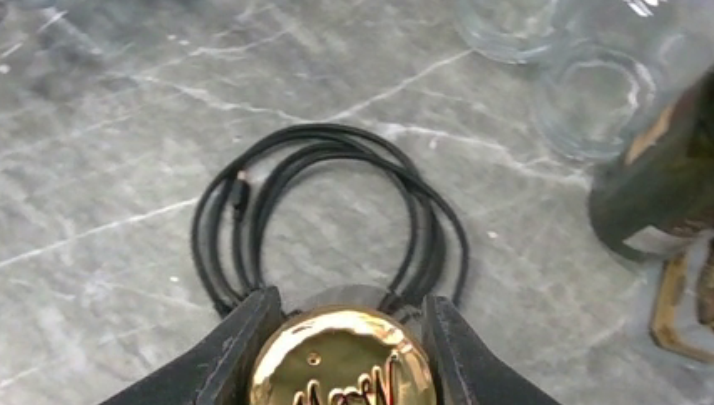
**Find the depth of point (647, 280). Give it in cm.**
~49.3 cm

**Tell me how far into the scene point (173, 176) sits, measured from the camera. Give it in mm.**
~512 mm

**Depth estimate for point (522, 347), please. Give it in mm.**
~482 mm

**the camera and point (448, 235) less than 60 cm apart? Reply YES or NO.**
YES

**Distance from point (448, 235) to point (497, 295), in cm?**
~5.3 cm

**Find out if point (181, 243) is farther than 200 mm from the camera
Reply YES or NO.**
YES

